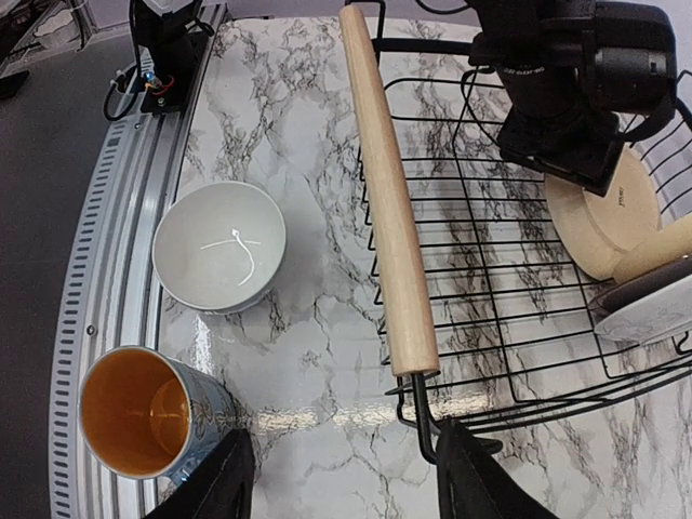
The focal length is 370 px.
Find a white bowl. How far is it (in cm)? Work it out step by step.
Position in the image: (220, 240)
Edges: (198, 308), (240, 183)
Apparent size = √((240 - 198)² + (308 - 183)²) = 132 px
True size ≈ 11.7 cm
Distance from the camera = focal length · true size / apparent size = 370 · 11.7 / 132 = 32.8 cm
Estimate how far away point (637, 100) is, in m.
0.16
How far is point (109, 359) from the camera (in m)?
0.21
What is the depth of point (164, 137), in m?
0.43
